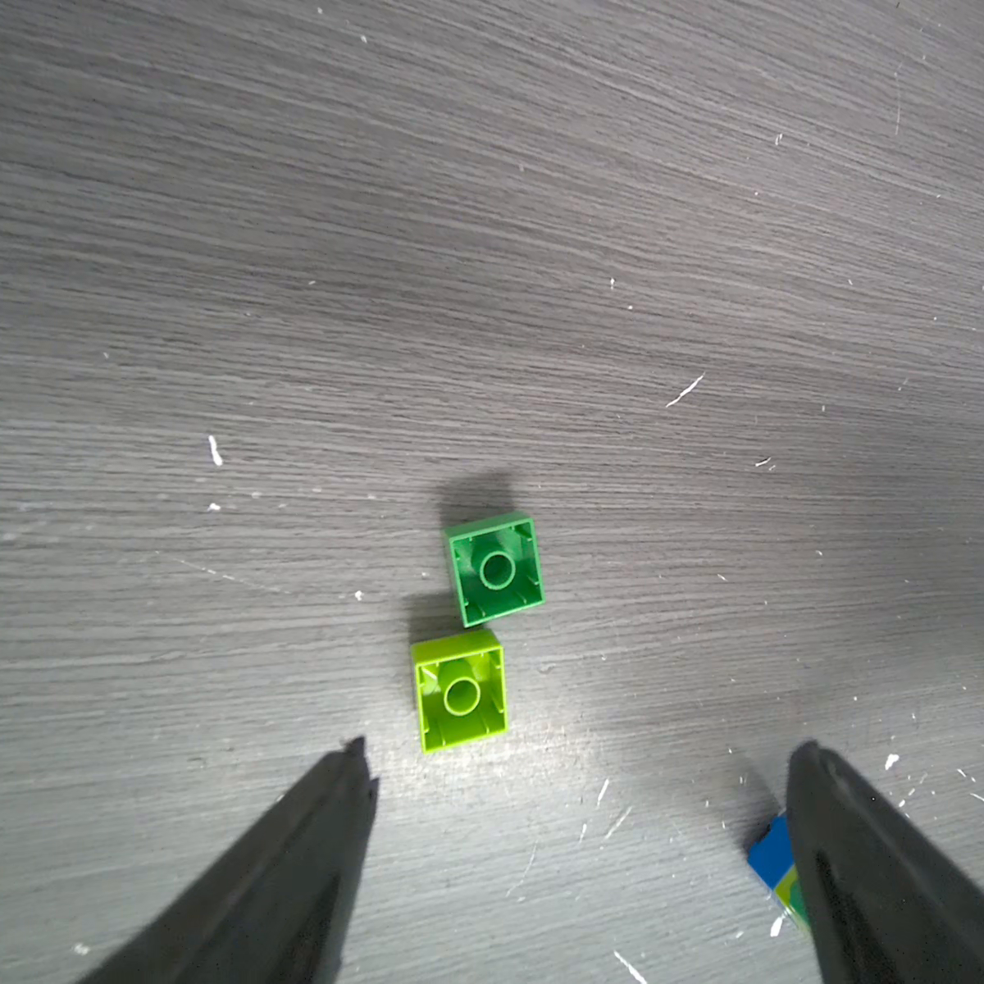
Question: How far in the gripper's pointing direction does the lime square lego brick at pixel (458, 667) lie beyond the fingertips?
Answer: 9.0 cm

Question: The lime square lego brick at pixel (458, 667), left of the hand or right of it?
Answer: left

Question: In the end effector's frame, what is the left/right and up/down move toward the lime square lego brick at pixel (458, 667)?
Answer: left by 4.1 cm, then down by 6.5 cm

